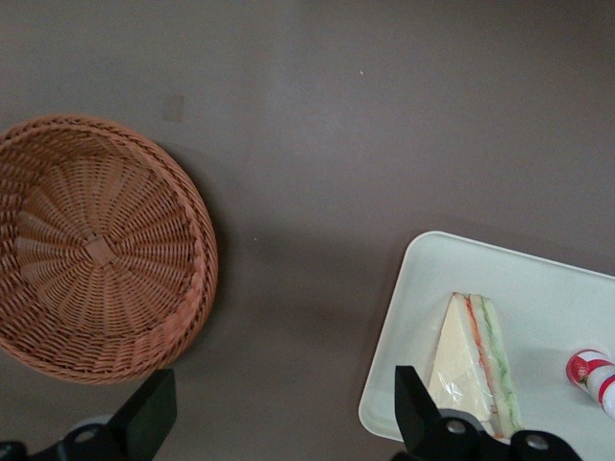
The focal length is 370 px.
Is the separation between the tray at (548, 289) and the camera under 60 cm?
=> yes
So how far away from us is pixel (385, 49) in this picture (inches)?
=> The camera is separated from pixel (385, 49) by 16 in.
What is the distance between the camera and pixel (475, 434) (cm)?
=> Pixel (475, 434) is at a depth of 10 cm.
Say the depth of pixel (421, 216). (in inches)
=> The z-distance from the camera to pixel (421, 216) is 17 in.
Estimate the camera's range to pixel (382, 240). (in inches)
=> From the lens, pixel (382, 240) is about 17 in away.
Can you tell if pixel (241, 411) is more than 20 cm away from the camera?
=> yes
